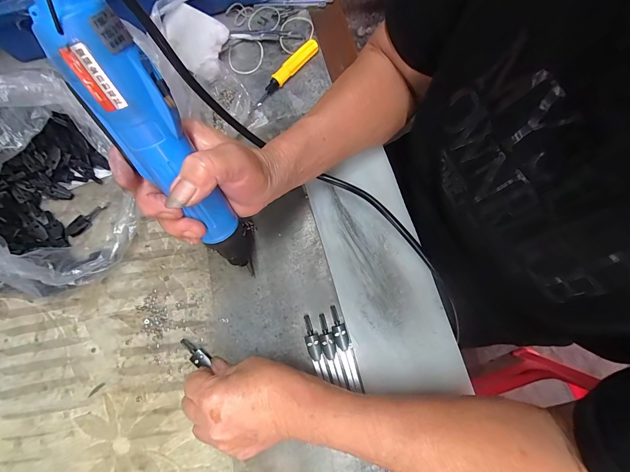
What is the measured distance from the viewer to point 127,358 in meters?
0.31

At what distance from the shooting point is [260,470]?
28.8 centimetres

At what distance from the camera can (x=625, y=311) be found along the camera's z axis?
0.18 metres

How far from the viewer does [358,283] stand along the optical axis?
315 mm

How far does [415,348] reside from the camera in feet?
0.96

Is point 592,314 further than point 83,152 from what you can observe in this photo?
No

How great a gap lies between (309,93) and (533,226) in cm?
27.1

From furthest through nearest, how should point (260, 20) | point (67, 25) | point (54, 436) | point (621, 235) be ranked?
point (260, 20)
point (54, 436)
point (621, 235)
point (67, 25)

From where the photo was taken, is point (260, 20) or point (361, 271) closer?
point (361, 271)

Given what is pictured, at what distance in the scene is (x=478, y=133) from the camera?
0.23 m

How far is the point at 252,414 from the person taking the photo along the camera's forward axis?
23.9cm

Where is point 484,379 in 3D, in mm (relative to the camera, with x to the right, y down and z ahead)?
(400, 340, 759)

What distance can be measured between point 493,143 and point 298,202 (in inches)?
7.40

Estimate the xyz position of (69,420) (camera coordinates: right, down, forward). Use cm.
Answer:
(-23.0, 17.3, 30.2)

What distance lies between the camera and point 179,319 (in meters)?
0.32

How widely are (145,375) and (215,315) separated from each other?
86mm

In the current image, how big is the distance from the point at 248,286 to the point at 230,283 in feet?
0.06

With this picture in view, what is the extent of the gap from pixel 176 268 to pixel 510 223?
1.006 feet

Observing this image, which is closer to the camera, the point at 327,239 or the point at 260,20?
the point at 327,239

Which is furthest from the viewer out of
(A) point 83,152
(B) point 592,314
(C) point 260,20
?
(C) point 260,20

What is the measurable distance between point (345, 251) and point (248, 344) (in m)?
0.13

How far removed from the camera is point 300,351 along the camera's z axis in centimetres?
30.8

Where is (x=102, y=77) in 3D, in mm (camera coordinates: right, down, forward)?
(-100, -75, 152)
